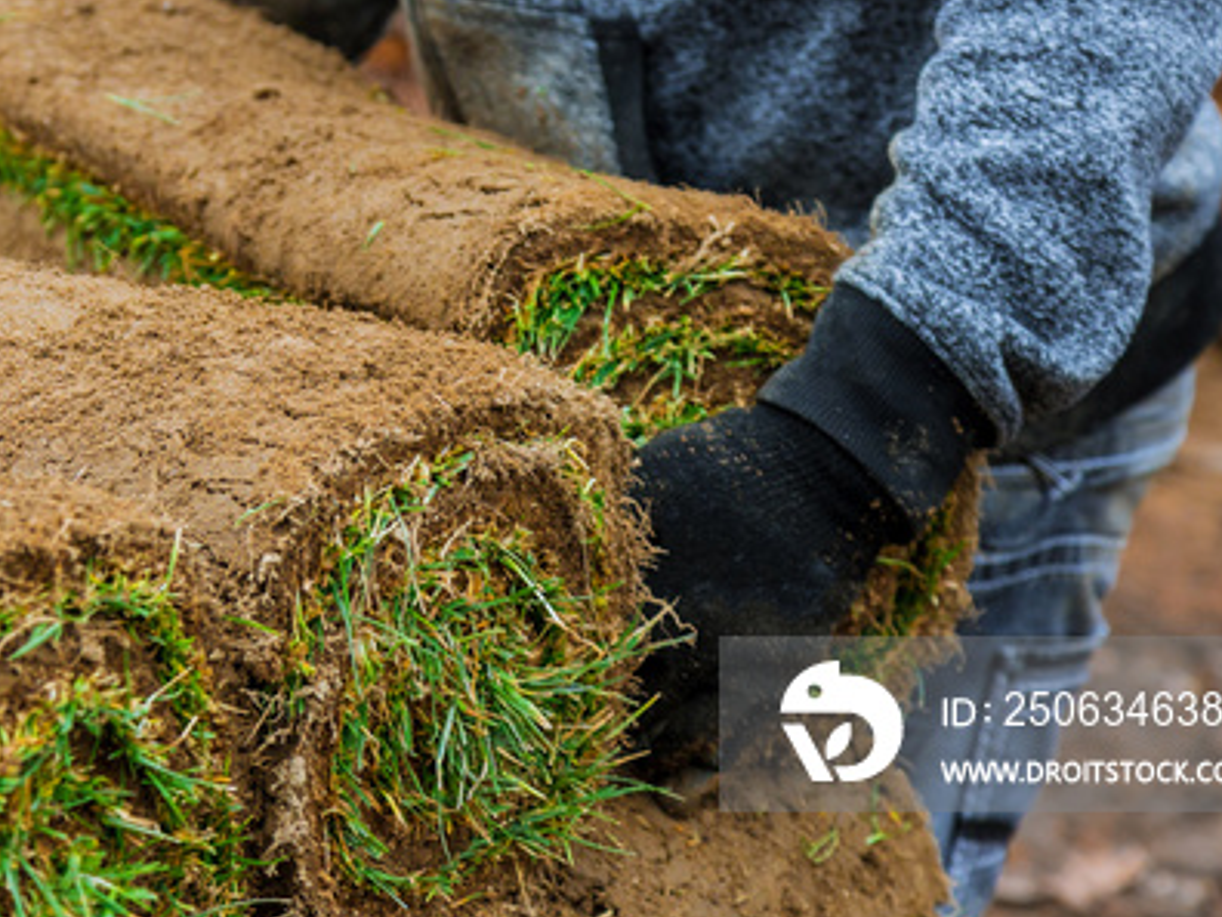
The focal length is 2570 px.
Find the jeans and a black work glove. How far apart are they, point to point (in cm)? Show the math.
Jeans: at (1050, 600), depth ≈ 123.7 cm
Black work glove: at (791, 504), depth ≈ 98.3 cm
Offset across the image ≈ 19.3 cm
Depth offset = 123.7 - 98.3 = 25.4 cm
Distance = √(offset across the image² + depth offset²) = √(19.3² + 25.4²) = 31.9 cm
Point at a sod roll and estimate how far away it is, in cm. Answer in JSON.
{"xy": [313, 196], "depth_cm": 107.2}
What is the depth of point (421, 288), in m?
1.01
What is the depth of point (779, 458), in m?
0.98
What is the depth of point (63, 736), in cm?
82.7
